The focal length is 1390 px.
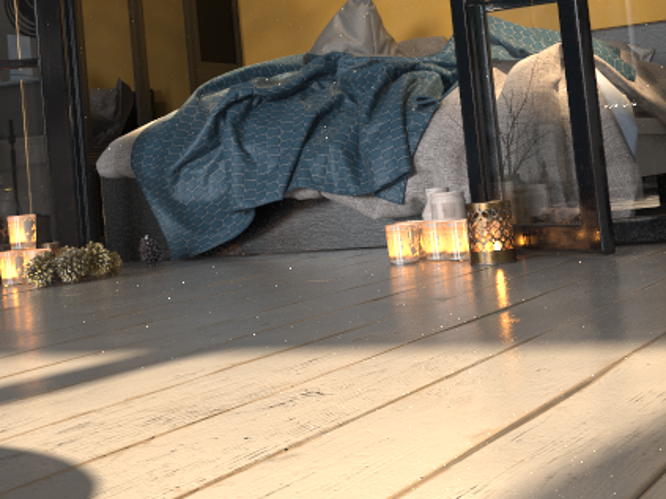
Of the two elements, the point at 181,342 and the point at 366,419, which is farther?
the point at 181,342

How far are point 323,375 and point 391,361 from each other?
113 millimetres

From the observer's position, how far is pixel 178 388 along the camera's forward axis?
5.31 ft

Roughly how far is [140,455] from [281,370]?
0.50 metres

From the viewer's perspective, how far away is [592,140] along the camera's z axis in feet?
10.2

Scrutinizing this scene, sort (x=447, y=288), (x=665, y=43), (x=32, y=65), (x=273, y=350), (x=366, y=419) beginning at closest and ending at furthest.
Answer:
(x=366, y=419)
(x=273, y=350)
(x=447, y=288)
(x=665, y=43)
(x=32, y=65)

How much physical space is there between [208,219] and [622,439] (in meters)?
3.42

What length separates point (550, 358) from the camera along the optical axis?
165cm

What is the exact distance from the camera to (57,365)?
1.94 m

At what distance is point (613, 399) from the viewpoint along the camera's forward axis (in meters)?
1.37

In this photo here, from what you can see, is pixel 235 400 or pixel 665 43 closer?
pixel 235 400

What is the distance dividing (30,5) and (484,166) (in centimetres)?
151

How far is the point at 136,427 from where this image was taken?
1373 mm

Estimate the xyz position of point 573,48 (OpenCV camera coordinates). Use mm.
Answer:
(532, -448, 3131)

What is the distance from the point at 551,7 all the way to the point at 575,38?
14cm

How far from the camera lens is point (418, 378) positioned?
1.56 meters

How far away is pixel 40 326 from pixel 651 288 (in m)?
1.08

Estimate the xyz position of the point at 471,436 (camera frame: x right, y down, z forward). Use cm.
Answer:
(11, 15, 121)

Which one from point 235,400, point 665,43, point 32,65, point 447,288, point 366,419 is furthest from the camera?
point 32,65

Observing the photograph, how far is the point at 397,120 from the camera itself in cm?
418

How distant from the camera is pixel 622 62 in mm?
3519

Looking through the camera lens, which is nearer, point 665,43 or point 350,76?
point 665,43

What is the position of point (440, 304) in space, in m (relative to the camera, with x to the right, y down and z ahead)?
(0.18, 0.09, 2.38)
